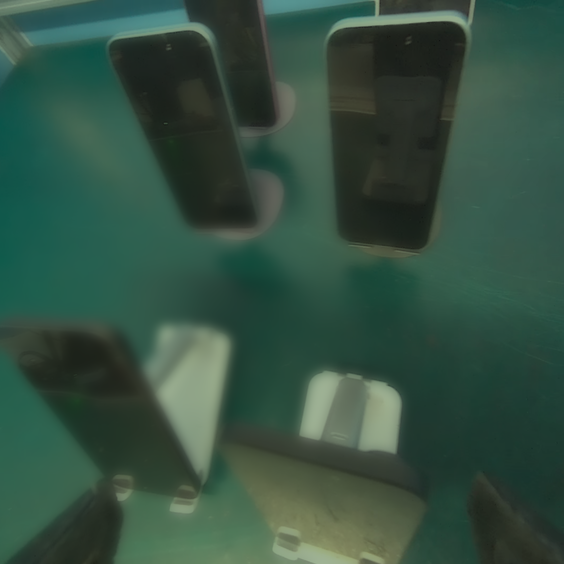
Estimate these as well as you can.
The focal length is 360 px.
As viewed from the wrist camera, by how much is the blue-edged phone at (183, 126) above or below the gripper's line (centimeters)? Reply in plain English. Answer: Go 7.2 cm up.
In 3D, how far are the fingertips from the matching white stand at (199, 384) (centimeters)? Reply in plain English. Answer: roughly 20.6 cm
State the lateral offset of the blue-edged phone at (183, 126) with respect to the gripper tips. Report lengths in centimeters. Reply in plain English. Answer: I'd say 7.0 cm left.
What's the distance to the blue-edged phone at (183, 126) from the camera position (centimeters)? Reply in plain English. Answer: 25.1 cm.
